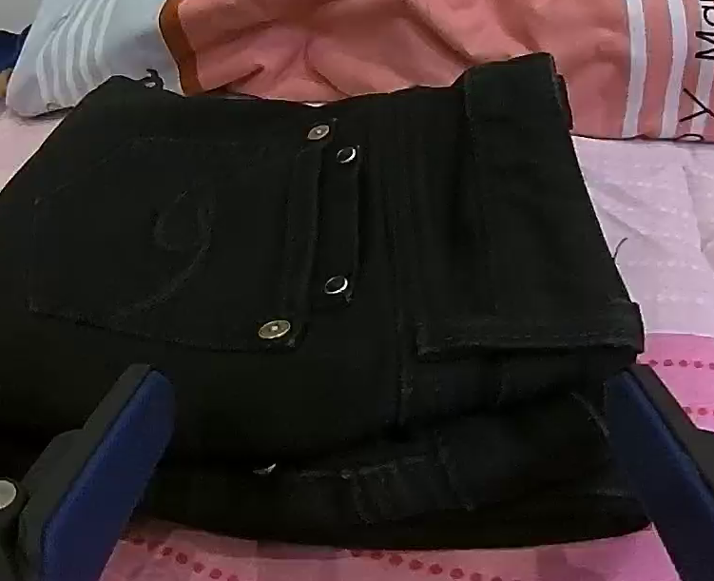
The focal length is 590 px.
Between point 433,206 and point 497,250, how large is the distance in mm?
35

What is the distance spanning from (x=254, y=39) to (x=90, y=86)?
11.9 cm

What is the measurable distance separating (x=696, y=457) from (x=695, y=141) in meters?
0.276

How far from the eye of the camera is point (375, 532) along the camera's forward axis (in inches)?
5.58

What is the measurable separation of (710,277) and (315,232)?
16.1cm

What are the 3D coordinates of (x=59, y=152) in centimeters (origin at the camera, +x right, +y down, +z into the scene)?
(-14.4, -6.2, 25.0)

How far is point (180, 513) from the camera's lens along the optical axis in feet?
0.490

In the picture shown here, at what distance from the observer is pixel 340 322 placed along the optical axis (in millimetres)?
173

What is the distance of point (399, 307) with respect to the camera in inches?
6.81

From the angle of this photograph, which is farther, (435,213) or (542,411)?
(435,213)

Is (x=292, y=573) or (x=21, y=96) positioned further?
(x=21, y=96)

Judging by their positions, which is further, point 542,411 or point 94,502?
point 542,411

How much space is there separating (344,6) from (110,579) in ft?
1.014

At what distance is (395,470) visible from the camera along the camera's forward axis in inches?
5.37

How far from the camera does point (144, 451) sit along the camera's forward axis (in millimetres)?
103

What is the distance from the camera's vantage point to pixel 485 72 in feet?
0.709

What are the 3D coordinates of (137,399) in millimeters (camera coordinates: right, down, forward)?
(-40, 21, 102)

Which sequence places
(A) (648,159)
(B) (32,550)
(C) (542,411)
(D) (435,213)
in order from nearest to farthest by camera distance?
(B) (32,550) → (C) (542,411) → (D) (435,213) → (A) (648,159)

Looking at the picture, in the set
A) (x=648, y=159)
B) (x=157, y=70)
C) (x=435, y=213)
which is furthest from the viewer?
(x=157, y=70)

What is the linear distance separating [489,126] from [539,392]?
111 mm

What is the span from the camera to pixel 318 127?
249 millimetres

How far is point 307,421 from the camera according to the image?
14.3 centimetres

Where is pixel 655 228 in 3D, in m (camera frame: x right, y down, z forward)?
(0.132, -0.024, 0.235)
